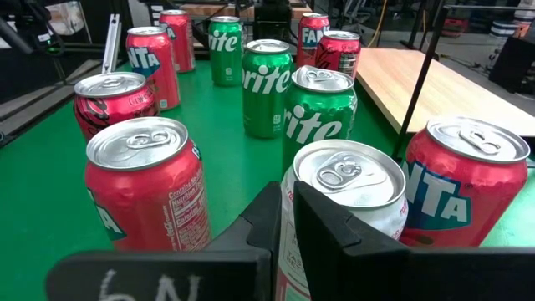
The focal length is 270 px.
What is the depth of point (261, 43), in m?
0.366
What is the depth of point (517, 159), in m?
0.152
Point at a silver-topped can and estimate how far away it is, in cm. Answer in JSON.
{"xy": [320, 99], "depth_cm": 23.4}
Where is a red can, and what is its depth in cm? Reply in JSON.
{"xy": [144, 170], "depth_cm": 15.0}
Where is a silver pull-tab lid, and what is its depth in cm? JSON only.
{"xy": [316, 79], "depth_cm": 24.7}
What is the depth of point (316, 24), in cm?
57.7
